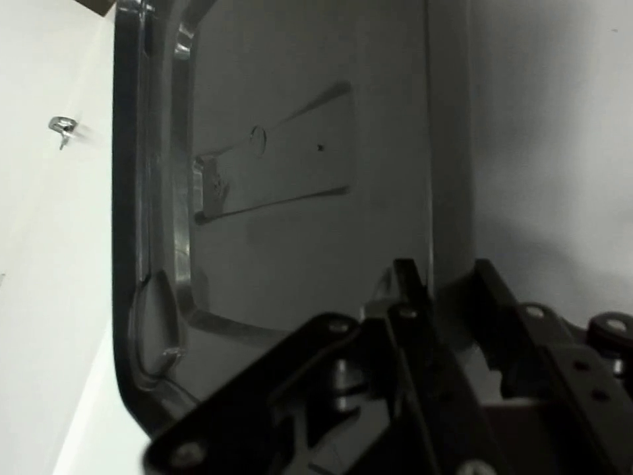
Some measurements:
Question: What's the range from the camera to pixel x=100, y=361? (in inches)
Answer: Somewhere near 24.3 inches.

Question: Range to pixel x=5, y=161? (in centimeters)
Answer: The camera is 209.6 centimeters from pixel x=5, y=161.

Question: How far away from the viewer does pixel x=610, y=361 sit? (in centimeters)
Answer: Pixel x=610, y=361 sits about 11.1 centimeters away.

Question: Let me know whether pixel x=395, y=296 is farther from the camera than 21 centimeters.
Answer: no

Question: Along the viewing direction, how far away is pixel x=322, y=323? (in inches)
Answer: Somewhere near 4.7 inches.

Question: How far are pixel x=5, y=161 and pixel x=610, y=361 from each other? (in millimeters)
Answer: About 2422 millimeters apart.

